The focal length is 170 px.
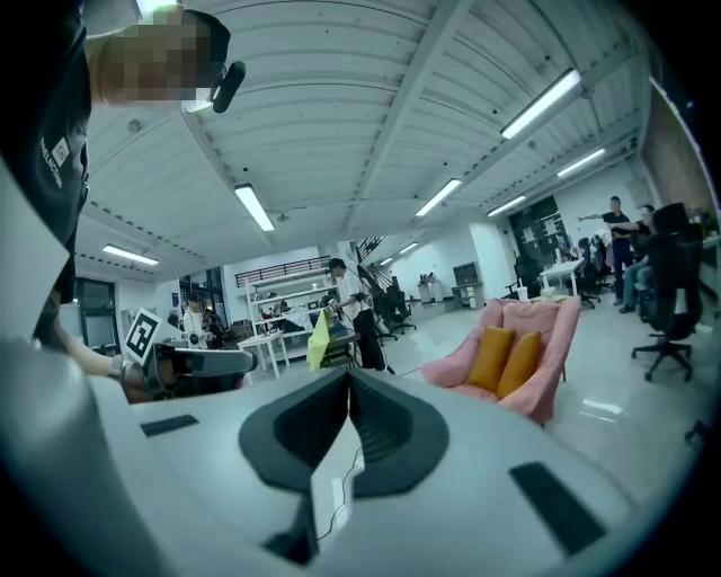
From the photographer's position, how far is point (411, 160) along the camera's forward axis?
218.2 centimetres

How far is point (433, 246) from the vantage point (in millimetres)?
5077

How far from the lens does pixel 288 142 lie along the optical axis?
59.64 inches

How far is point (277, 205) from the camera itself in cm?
264.2

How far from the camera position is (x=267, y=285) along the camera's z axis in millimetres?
3542

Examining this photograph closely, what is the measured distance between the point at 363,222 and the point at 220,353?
4.324 m

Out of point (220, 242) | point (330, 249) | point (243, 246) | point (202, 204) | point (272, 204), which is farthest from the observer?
point (330, 249)

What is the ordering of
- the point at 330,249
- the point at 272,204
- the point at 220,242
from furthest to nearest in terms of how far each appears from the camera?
the point at 330,249 → the point at 220,242 → the point at 272,204

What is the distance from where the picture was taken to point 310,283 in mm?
3779

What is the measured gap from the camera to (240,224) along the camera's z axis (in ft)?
8.775

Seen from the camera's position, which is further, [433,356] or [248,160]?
[433,356]

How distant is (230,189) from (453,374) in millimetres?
2868

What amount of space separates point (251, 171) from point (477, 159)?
356.8 centimetres

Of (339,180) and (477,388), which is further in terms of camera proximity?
(339,180)

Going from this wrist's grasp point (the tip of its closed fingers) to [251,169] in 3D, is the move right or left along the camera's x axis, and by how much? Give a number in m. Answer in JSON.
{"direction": "left", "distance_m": 1.251}

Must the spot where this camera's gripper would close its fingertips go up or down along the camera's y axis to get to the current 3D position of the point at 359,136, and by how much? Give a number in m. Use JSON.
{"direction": "up", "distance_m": 1.866}

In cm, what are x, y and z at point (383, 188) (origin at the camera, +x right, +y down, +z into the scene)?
(59.0, -182.1, 284.9)

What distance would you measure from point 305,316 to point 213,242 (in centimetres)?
248.9

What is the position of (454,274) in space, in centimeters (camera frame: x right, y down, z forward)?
(310.8, -39.7, 466.9)

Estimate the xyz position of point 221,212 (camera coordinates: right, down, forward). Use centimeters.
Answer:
(-205.1, -118.7, 217.2)

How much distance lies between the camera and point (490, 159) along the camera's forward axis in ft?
6.569

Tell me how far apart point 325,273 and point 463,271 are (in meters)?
3.885

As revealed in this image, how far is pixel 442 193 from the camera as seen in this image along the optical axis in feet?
8.155

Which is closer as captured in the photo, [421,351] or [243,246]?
[421,351]

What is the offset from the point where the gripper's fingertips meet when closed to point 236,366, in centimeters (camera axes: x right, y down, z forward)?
(-12.5, 3.7, 5.6)

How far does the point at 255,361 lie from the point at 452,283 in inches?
218.22

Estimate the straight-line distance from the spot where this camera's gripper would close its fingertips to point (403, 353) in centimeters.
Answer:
288.2
